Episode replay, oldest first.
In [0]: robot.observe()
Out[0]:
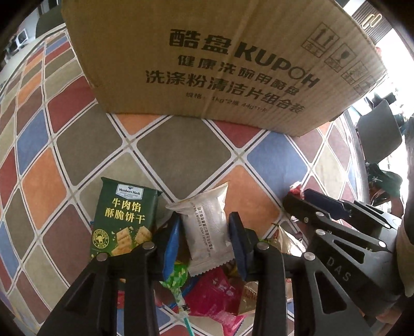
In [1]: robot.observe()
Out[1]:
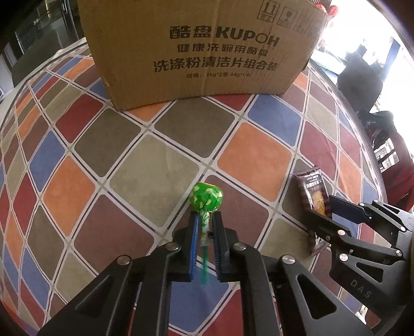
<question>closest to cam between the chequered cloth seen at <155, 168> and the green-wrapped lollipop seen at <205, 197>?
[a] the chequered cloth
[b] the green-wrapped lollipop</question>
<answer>[b]</answer>
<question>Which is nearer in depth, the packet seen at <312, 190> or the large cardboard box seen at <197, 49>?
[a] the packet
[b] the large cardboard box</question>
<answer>[b]</answer>
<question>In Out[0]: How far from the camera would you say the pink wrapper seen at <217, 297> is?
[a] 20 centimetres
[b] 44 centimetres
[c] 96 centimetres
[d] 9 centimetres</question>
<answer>[d]</answer>
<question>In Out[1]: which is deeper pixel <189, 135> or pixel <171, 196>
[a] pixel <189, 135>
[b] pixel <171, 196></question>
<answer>[a]</answer>
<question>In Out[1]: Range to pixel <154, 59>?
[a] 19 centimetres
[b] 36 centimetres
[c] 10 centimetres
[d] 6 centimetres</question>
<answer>[c]</answer>
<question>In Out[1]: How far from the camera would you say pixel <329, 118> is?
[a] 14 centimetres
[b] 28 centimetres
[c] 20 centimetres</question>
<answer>[c]</answer>
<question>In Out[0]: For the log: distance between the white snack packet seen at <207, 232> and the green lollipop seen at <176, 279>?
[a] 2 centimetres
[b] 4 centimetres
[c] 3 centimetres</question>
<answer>[b]</answer>
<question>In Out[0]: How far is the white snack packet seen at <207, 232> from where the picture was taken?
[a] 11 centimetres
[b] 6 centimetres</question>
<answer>[a]</answer>
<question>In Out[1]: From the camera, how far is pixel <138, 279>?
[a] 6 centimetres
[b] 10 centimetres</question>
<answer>[a]</answer>
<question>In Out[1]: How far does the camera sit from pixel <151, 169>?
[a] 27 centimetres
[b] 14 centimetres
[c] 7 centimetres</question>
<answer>[b]</answer>
